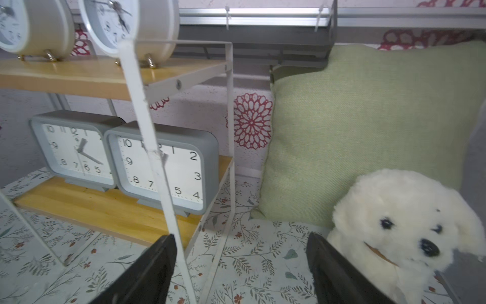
<question>Figure out the distance from the fingertips to the round white clock at <49, 40>. I need it in inches.</question>
<answer>About 12.3in.</answer>
<question>Is the gripper more to the left than the grey clock at <68, 132> is? Write 1 for yes and 0 for no.</question>
<answer>0</answer>
<question>What depth does the camera see the grey clock at <68, 132> at, in inches?</question>
<answer>About 10.3in.</answer>
